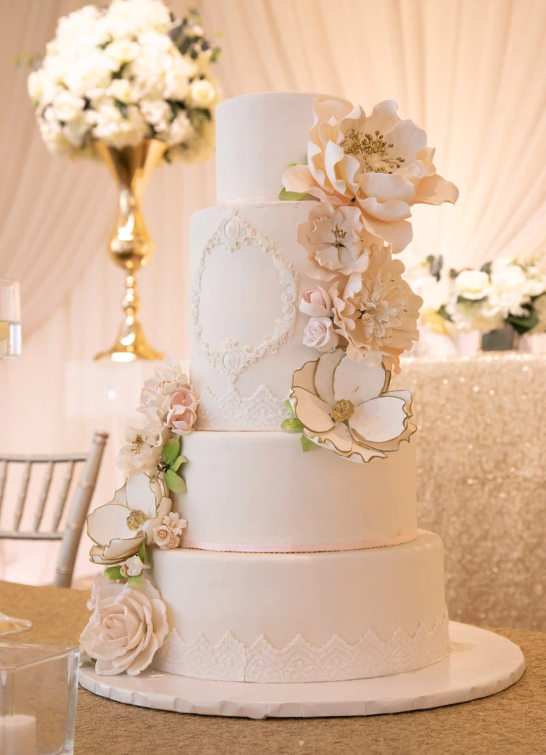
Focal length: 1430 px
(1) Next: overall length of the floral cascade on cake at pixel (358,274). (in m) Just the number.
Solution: 0.38
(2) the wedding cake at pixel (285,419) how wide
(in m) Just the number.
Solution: 0.29
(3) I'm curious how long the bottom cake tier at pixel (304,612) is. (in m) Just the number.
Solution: 0.29
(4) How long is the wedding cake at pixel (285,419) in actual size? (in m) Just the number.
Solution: 0.63
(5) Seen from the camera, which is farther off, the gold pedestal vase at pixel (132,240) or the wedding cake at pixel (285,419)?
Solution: gold pedestal vase
